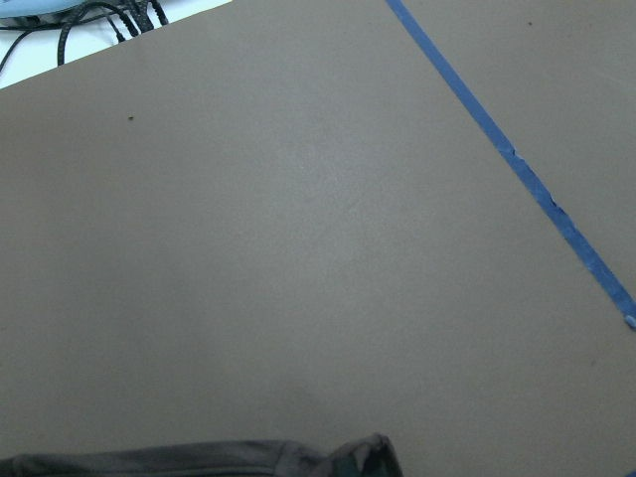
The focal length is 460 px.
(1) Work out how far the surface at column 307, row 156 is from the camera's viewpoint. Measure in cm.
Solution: about 30.2 centimeters
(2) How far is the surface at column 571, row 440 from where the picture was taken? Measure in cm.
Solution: about 22.0 centimeters
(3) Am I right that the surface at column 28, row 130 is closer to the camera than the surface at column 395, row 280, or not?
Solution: no
